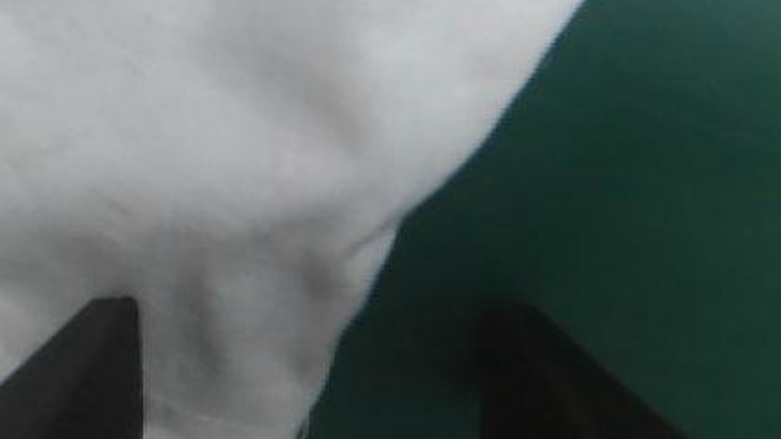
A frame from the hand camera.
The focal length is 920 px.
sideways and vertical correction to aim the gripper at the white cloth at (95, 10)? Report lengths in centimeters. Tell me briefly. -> Roughly 2.7 cm left and 4.6 cm up.
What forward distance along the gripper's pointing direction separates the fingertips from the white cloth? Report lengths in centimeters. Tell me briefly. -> Looks like 0.9 cm.
